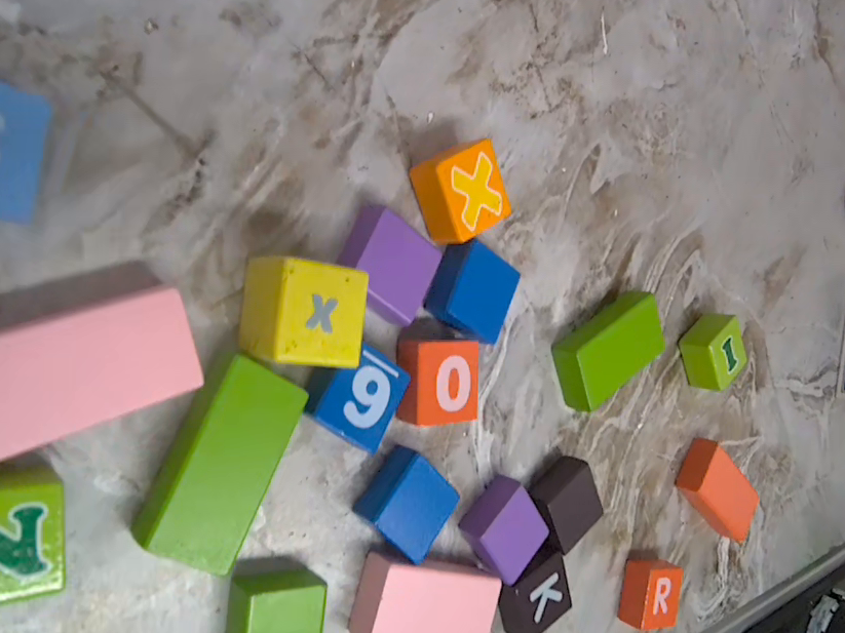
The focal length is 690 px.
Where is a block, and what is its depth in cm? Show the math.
Pixel: (194, 519)
Opposite edges: (174, 442), (267, 489)
Size in the image = √((267 − 174)² + (489 − 442)²) = 104 px
Real size ≈ 3.2 cm
Distance from the camera = focal length × real size / size in the image = 690 × 3.2 / 104 = 21.2 cm
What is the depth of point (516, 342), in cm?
30.3
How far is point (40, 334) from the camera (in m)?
0.180
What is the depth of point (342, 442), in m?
0.255
